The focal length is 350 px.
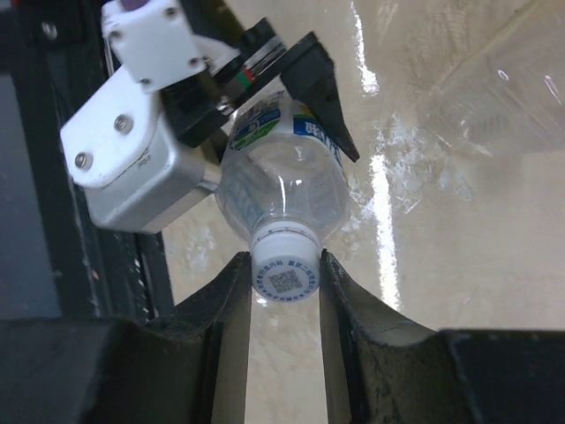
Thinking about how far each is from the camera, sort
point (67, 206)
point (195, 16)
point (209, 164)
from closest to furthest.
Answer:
point (209, 164)
point (195, 16)
point (67, 206)

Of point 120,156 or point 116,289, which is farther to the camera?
point 116,289

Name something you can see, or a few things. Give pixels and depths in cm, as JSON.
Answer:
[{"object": "bottle", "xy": [278, 190], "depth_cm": 16.7}, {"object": "white cap", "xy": [284, 265], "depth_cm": 14.0}]

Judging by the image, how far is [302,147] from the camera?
17.6 cm

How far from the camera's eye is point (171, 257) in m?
0.400

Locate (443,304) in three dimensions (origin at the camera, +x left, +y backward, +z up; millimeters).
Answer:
(-163, -366, -92)

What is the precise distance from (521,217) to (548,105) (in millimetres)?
202

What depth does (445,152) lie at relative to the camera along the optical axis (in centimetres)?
34.5

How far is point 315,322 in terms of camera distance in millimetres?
75

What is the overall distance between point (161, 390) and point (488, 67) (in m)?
0.230

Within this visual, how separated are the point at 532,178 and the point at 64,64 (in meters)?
0.507

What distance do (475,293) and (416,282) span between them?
0.061 m

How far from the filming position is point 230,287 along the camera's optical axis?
9.9cm

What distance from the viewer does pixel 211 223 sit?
1.274 ft

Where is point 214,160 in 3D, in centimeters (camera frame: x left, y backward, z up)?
(2.7, -12.4, 2.0)

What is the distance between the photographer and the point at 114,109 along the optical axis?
0.352 ft

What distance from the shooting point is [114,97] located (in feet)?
0.353

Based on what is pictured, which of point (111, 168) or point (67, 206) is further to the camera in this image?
point (67, 206)
